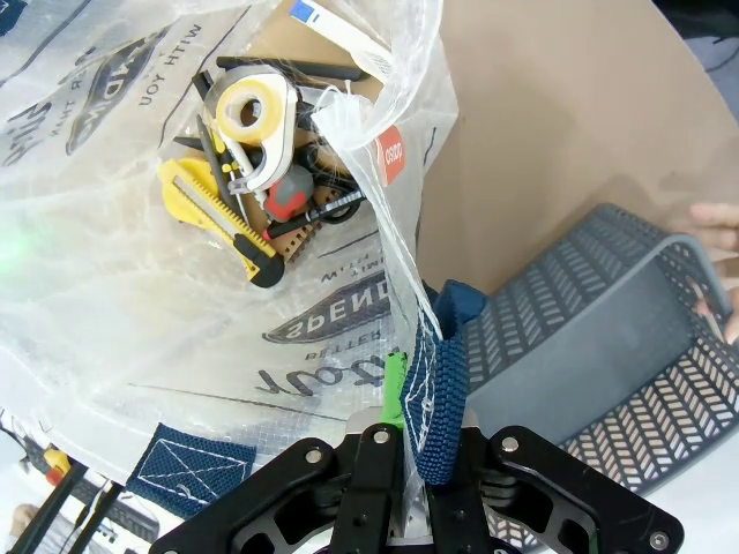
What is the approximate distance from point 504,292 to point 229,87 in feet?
0.957

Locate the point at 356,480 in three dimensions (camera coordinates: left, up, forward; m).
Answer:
(0.003, -0.045, 0.088)

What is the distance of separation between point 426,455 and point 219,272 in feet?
1.036

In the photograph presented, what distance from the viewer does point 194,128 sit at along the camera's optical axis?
13.03 inches

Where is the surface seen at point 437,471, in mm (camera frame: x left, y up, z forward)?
(-15, -42, 86)

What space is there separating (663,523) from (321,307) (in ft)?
0.743

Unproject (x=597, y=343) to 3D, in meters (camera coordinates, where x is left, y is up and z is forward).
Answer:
(-0.233, -0.060, 0.381)

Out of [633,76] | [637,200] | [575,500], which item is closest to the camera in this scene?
[575,500]

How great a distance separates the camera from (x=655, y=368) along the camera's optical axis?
37.9cm

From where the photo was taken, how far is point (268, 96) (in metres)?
0.282

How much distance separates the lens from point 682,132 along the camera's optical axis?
287 mm

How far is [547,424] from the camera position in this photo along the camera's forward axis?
0.429 metres

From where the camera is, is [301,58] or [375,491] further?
[301,58]

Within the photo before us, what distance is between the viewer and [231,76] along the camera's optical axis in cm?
30.5

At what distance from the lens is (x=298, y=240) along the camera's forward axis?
354 millimetres

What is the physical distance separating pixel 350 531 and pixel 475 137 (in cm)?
31.7

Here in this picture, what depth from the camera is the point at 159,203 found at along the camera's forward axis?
34.2 cm

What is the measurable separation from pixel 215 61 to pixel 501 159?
263 millimetres

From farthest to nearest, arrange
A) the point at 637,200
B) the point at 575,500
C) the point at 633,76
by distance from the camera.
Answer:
the point at 637,200
the point at 633,76
the point at 575,500

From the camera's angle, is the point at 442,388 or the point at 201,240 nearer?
the point at 442,388

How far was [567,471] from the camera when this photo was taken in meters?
0.083

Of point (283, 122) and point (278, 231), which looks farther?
point (278, 231)

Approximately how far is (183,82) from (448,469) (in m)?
0.372
